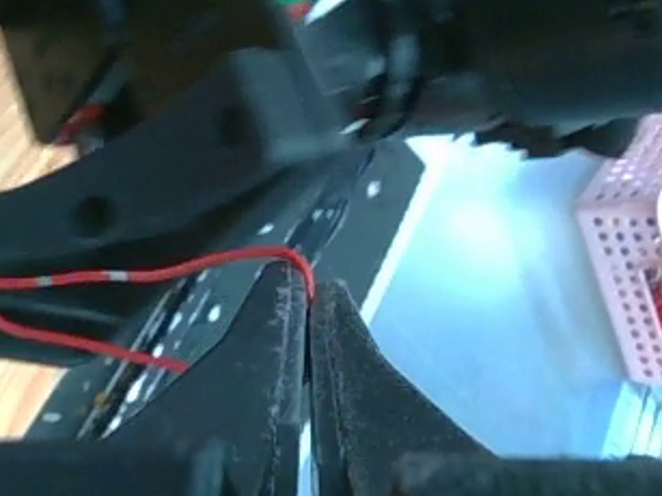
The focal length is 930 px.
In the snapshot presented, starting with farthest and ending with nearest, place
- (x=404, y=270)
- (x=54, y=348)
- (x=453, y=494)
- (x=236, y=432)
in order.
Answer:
(x=404, y=270)
(x=54, y=348)
(x=236, y=432)
(x=453, y=494)

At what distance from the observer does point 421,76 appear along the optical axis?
0.744 ft

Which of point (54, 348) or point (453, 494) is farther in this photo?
point (54, 348)

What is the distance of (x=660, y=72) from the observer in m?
0.191

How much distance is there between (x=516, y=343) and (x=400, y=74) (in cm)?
54.9

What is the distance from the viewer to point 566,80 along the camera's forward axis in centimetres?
20.7

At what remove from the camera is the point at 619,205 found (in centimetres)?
77.8

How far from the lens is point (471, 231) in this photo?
2.288 ft

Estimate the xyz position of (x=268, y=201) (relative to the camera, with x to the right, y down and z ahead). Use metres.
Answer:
(-0.011, -0.009, 0.167)

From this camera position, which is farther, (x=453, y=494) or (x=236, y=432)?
(x=236, y=432)

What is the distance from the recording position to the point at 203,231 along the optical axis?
178mm

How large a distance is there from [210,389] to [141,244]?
3.81 inches

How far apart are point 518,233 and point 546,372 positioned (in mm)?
118

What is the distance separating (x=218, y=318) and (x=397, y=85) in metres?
0.313

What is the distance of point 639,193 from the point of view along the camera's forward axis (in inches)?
30.55

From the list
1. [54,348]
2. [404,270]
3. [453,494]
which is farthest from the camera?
[404,270]

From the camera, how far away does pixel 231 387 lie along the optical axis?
9.3 centimetres

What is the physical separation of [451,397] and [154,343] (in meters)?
0.266

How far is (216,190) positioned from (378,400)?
77 millimetres

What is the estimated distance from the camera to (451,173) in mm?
682

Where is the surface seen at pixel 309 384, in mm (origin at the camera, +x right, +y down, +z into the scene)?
(-2, 14, 99)

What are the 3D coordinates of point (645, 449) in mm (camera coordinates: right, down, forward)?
(301, 191, 917)
